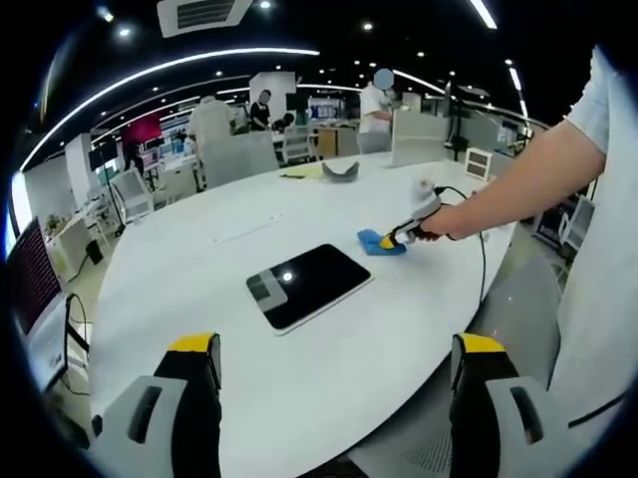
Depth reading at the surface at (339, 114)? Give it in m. 5.20 m.
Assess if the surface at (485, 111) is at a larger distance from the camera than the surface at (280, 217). Yes.
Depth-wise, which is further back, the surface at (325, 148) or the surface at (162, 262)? The surface at (325, 148).
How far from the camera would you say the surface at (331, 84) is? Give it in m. 4.85 m.
